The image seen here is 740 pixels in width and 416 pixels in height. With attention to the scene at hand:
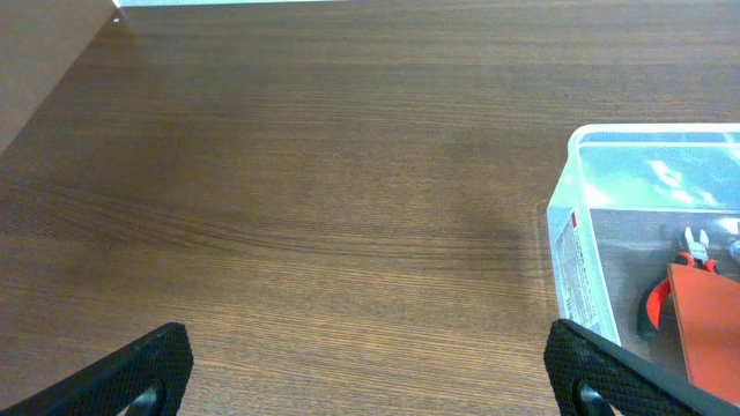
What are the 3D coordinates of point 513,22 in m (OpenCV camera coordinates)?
(0.192, -0.251, 0.501)

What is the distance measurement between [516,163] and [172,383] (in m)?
0.36

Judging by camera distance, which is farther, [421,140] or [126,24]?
[126,24]

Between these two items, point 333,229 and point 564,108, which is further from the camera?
point 564,108

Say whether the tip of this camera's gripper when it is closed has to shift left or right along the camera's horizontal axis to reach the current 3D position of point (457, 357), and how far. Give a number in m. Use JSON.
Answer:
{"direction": "right", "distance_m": 0.069}

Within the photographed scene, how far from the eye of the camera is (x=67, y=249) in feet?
1.26

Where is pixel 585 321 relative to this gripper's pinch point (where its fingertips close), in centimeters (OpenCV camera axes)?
(14.1, 4.0, 14.8)

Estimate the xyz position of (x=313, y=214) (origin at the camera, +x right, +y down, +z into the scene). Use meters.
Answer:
(-0.057, 0.005, 0.376)

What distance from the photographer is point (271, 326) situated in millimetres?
323

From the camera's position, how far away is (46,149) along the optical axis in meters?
0.47

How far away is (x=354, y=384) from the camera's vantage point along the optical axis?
0.29 meters

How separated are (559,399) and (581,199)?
0.610 feet

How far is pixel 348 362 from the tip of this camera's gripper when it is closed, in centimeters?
22.6

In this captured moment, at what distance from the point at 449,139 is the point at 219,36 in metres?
0.39

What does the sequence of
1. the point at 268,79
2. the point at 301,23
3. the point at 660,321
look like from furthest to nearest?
the point at 301,23 → the point at 268,79 → the point at 660,321

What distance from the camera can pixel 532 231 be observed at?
34.3cm

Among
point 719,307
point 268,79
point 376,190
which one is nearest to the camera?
point 719,307

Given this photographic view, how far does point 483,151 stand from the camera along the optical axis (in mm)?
395

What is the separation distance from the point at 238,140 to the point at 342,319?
24.9 centimetres

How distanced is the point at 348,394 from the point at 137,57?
0.56m

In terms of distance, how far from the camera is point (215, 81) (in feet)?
1.64

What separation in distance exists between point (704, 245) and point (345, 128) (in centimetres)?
35.4

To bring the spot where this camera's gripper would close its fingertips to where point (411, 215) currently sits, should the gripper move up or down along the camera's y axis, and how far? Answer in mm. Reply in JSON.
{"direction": "up", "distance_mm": 27}

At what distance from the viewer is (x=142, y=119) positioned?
0.48 m

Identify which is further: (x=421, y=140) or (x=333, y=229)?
(x=421, y=140)

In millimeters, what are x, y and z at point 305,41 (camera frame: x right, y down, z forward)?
(-92, -236, 525)

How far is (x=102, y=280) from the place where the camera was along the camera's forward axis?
0.36 metres
